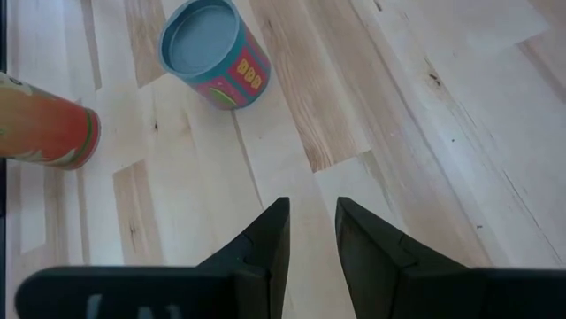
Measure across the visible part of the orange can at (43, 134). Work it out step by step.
Actual size ≈ 6.2 cm
Opposite edges: (38, 163), (52, 94)
Apparent size = √((52 - 38)² + (163 - 94)²) = 70 px
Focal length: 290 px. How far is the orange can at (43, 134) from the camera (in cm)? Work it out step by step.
Distance from the camera = focal length × actual size / apparent size = 290 × 6.2 / 70 = 25.7 cm
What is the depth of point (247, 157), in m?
0.23
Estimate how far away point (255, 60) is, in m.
0.21
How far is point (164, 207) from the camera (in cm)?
23.9
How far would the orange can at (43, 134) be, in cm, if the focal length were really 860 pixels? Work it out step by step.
Distance from the camera = focal length × actual size / apparent size = 860 × 6.2 / 70 = 76.2 cm
